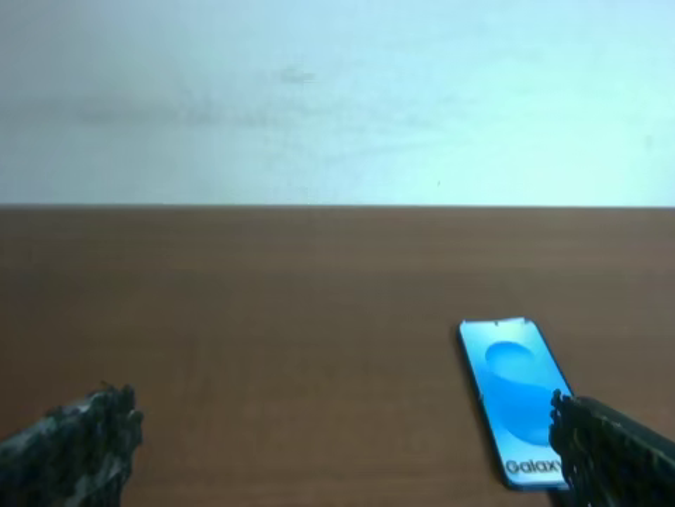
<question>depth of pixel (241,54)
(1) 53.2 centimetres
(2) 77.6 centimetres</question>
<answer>(1) 53.2 centimetres</answer>
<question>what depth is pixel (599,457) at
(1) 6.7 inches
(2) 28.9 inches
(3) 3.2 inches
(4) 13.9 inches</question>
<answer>(3) 3.2 inches</answer>
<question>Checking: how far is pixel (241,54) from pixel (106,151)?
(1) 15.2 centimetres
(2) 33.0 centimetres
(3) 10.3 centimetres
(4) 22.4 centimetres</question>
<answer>(4) 22.4 centimetres</answer>
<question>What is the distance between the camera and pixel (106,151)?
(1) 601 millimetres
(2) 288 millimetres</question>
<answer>(1) 601 millimetres</answer>
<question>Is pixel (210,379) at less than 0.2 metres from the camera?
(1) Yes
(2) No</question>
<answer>(2) No</answer>
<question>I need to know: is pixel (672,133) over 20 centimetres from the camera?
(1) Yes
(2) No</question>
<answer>(1) Yes</answer>
